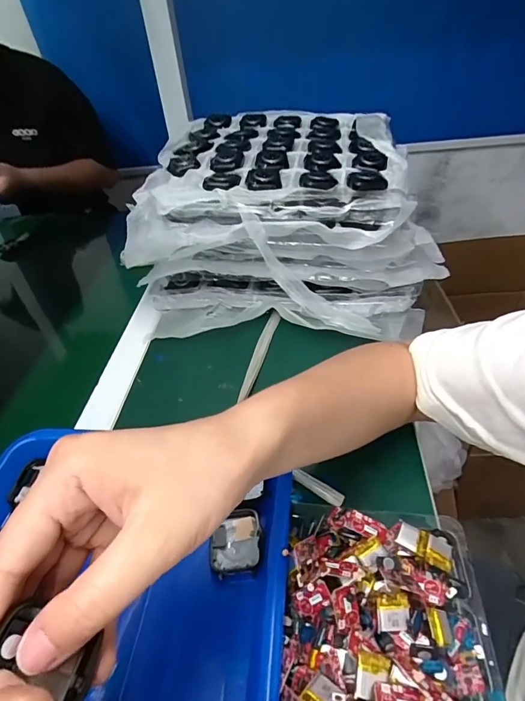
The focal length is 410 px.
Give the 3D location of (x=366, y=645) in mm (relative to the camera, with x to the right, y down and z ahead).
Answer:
(60, 170, 234)

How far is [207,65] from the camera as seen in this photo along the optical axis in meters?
0.65

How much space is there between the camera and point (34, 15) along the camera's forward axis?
100.4 cm

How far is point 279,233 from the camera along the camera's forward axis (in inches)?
16.66

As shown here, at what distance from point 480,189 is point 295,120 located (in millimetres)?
736

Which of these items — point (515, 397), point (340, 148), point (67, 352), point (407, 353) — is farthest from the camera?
point (67, 352)

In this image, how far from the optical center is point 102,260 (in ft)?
3.96

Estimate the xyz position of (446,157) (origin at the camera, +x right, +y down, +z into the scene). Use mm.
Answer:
(430, -452, 949)

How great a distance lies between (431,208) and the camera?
111.0 centimetres

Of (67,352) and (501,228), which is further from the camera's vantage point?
(501,228)

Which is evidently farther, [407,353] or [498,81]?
[498,81]

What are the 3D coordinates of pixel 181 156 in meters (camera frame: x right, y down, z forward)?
(-0.098, -0.237, 0.493)

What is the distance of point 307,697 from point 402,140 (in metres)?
1.00

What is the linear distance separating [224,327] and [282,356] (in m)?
0.08

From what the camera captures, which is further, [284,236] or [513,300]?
[513,300]

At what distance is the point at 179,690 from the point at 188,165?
1.570 ft

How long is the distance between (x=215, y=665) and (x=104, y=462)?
17.4 cm

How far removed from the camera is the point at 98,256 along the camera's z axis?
3.912ft

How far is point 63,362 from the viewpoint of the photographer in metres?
0.98

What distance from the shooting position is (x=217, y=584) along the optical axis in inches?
10.61

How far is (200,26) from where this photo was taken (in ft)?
1.94

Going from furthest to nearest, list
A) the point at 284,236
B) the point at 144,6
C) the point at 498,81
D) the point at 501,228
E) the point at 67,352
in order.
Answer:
the point at 501,228
the point at 67,352
the point at 498,81
the point at 144,6
the point at 284,236

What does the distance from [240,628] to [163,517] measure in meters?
0.15
